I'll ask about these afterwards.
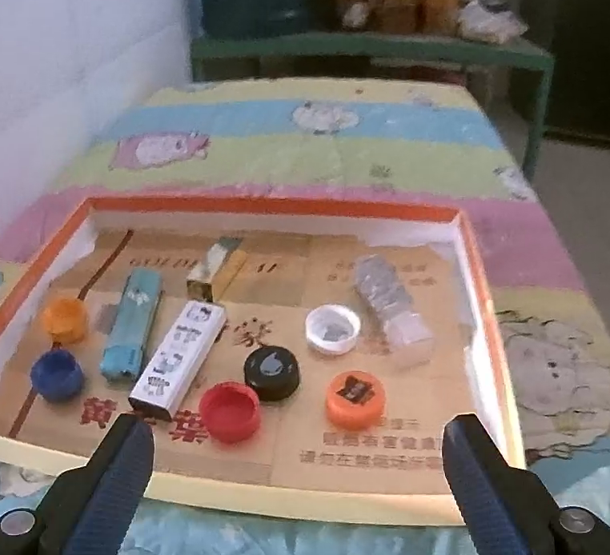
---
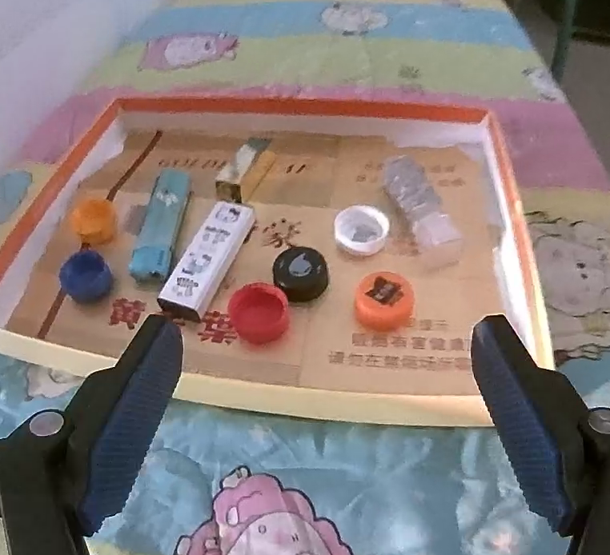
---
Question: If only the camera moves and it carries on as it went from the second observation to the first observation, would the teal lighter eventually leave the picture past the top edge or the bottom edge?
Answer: The bottom edge

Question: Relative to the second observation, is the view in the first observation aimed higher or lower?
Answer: Higher

